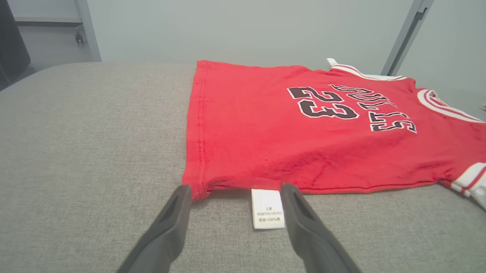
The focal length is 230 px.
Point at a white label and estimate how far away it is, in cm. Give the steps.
Pixel: (267, 208)
Opposite edges: (266, 189), (269, 229)
Apparent size = sqrt((269 - 266)**2 + (229 - 189)**2) = 40 px
Physical size ~ 3.1 cm
Depth = focal length * physical size / apparent size = 230 * 3.1 / 40 = 17.8 cm
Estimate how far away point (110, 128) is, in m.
0.245
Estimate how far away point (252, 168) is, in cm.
19.5
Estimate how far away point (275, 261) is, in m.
0.164
